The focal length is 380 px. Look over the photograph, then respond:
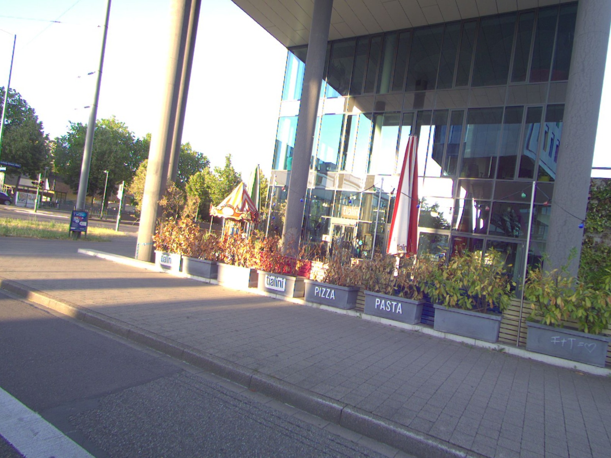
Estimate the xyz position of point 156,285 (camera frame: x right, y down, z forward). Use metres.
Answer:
(-3.12, 1.15, 8.11)

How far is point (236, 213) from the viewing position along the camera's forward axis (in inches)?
452

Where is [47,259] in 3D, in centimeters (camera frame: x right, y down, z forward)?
(-656, 76, 1004)

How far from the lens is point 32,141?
51988 millimetres

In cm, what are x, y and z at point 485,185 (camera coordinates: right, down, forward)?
(679, -158, 1387)

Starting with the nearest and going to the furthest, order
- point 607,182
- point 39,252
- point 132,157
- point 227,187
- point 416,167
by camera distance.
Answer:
point 416,167, point 39,252, point 607,182, point 227,187, point 132,157

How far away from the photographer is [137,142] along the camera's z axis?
72.4 metres

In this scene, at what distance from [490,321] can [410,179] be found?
554cm

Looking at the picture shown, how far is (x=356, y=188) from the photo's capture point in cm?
1684

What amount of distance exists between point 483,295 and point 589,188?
3357 millimetres

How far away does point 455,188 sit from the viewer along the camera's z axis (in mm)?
14330

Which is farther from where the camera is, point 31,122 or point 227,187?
point 31,122

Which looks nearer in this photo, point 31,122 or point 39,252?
point 39,252

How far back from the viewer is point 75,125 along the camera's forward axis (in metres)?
68.8

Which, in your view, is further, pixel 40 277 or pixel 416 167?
pixel 416 167

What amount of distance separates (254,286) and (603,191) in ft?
52.8

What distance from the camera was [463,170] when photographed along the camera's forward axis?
14.5 meters

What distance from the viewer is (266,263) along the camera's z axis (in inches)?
324

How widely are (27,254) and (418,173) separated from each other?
10.8 m

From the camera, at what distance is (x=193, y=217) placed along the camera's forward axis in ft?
39.9

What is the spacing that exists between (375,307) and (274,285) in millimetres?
2283

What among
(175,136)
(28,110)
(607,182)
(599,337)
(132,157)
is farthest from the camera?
(132,157)

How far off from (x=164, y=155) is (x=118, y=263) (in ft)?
11.0
